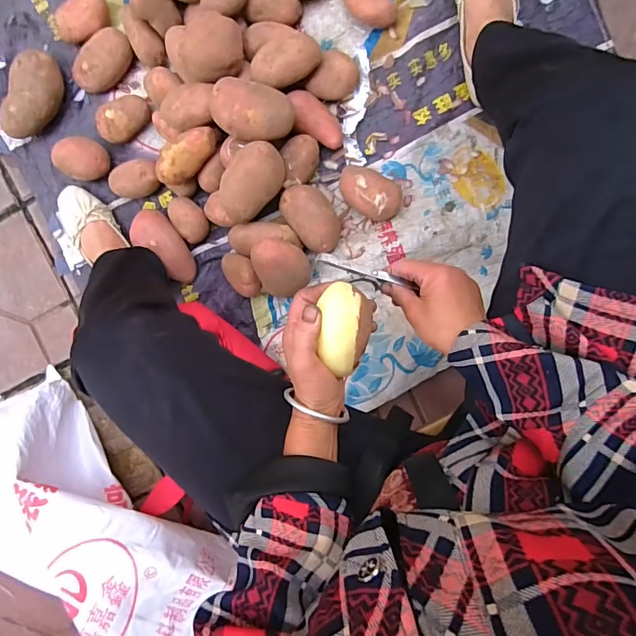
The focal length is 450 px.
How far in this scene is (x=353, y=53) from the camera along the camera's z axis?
0.720m

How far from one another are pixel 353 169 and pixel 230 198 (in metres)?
0.206

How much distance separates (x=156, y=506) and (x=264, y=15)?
0.821 meters

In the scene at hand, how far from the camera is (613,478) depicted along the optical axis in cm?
32.9

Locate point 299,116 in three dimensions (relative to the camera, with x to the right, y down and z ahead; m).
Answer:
(-0.030, -0.325, 0.729)

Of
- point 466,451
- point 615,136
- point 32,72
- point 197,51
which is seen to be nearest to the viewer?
point 615,136

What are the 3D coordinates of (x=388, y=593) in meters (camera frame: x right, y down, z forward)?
(0.036, 0.143, 0.234)

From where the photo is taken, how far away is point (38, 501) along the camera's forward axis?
2.292 feet

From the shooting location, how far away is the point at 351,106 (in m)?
0.748

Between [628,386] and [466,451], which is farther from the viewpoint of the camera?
[466,451]

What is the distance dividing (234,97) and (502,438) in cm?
57.8

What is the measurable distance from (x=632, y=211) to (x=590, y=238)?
34mm

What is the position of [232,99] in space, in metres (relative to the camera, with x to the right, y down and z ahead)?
(-0.126, -0.321, 0.663)

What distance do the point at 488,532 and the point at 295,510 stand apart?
178mm

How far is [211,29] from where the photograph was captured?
65.5 centimetres

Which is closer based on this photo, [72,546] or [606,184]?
[606,184]

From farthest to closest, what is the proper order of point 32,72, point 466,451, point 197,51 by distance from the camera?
1. point 32,72
2. point 197,51
3. point 466,451

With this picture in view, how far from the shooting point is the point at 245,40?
709mm

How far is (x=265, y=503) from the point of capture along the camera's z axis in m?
0.396

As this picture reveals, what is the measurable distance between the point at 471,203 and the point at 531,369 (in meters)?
0.409

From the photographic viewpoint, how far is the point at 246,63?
0.719 meters

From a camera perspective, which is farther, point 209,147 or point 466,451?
point 209,147

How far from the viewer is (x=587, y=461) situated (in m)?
0.341
